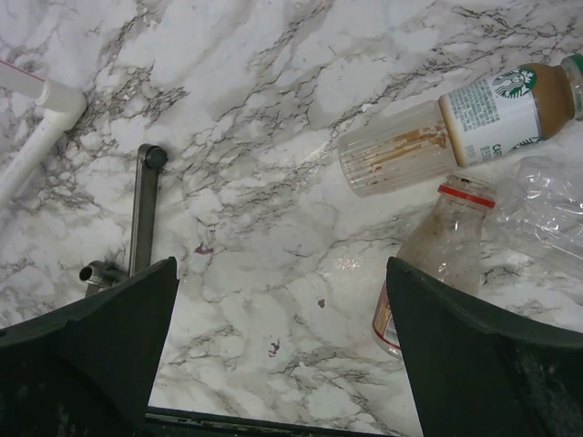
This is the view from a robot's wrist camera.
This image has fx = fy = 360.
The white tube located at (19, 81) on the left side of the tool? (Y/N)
Y
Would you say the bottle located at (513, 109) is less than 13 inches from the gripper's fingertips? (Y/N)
Y
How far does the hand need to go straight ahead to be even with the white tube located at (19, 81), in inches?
approximately 10.8 inches
